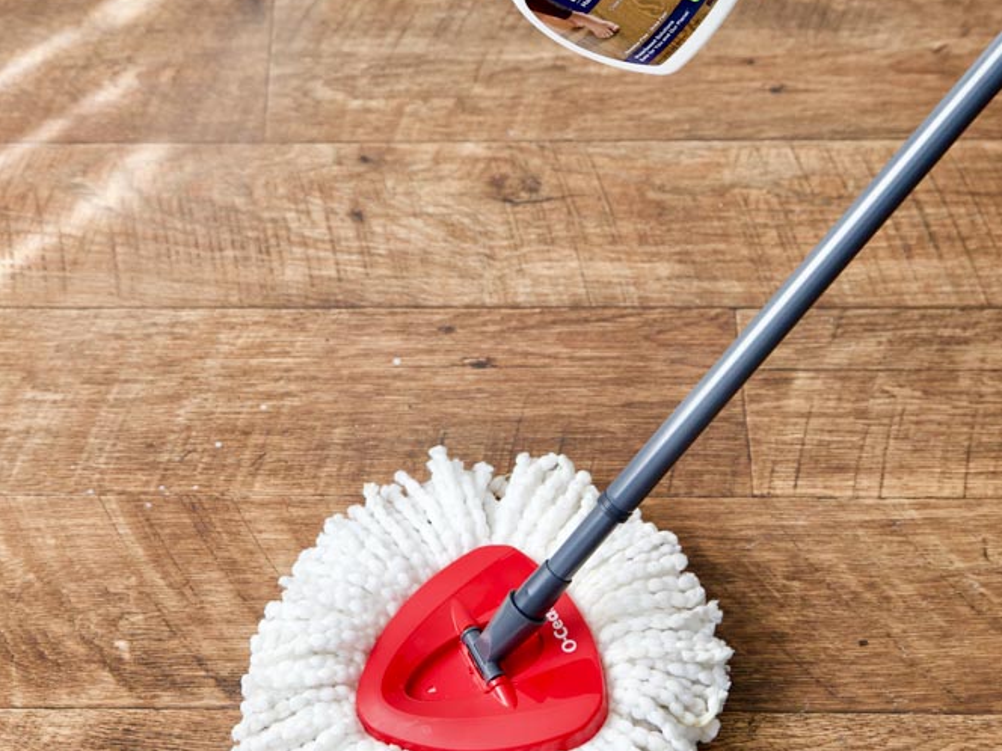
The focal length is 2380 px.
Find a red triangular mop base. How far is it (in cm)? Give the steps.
Location: (453, 689)
Endpoints: (368, 662), (604, 683)
Size in pixels = √((604 − 368)² + (683 − 662)²) = 237 px
Real size ≈ 16.5 cm
Distance from the camera = focal length × real size ÷ size in pixels = 2380 × 16.5 ÷ 237 = 165.7 cm
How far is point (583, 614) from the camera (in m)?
1.687
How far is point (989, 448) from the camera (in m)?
1.848
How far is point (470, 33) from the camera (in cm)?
207.1
